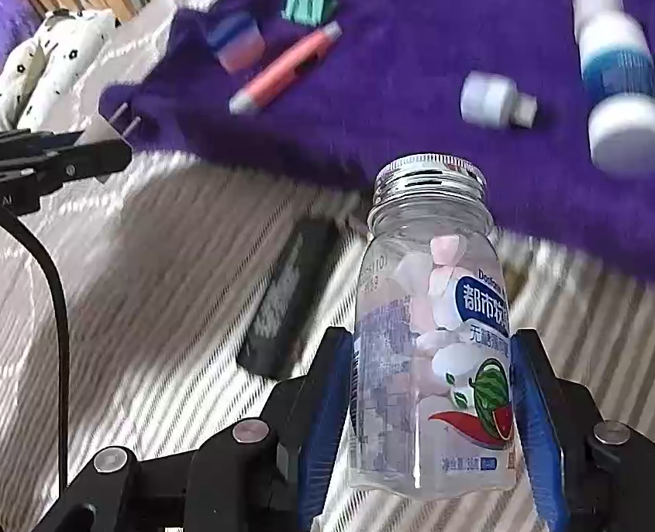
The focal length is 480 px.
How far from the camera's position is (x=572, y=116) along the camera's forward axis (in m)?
0.197

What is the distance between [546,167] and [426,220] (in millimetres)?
120

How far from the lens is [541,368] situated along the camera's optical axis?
8.7 centimetres

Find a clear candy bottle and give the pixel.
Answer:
[432,336]

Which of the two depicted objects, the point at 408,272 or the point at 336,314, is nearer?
the point at 408,272

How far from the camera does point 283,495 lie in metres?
0.071

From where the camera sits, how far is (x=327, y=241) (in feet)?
0.722

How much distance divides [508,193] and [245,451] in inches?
5.13

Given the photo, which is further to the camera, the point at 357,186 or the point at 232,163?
the point at 232,163

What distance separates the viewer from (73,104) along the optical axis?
0.436 meters

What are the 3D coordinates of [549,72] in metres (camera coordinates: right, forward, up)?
(0.113, 0.214, 0.101)

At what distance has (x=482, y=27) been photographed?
0.248 meters

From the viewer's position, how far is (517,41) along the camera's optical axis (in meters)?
0.232

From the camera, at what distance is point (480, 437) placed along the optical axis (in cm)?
8.2

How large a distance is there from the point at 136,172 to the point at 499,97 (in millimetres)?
250

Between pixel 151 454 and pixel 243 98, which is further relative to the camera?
pixel 243 98

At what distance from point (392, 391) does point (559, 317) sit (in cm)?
10.9

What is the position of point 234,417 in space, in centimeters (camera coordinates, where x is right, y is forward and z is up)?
(-4.4, 20.5, -6.7)
